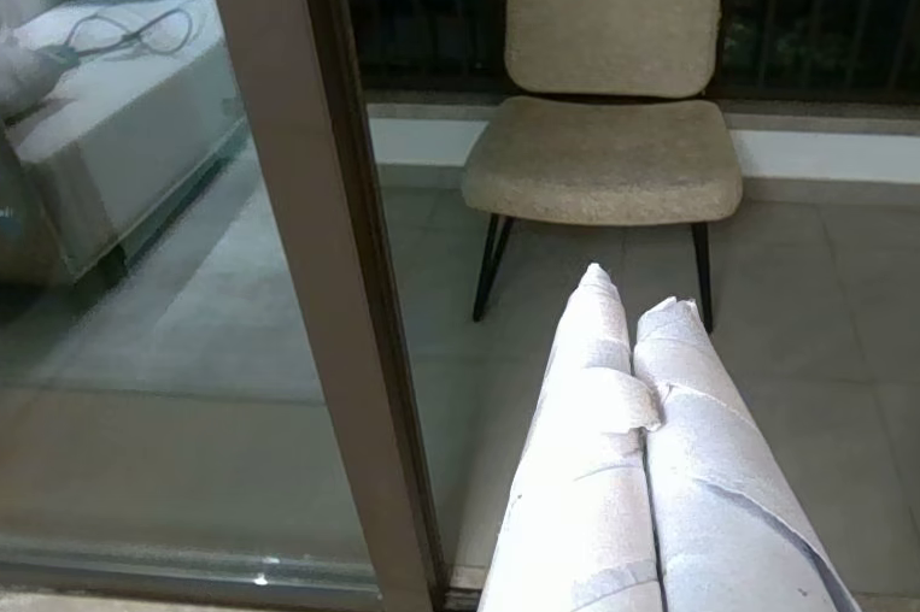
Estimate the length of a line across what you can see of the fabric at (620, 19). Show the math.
True span: about 53.5 cm
Endpoints: (506, 17), (718, 22)
Span in pixels = sqrt((718 - 506)^2 + (22 - 17)^2) = 212 px
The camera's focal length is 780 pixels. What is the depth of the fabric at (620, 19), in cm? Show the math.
Distance = focal length * true span / span in pixels = 780 * 53.5 / 212 = 196.8 cm
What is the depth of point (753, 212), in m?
2.200
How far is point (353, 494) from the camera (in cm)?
111.4
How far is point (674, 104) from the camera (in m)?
2.032
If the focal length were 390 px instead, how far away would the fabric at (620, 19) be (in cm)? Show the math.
Distance = focal length * true span / span in pixels = 390 * 53.5 / 212 = 98.4 cm
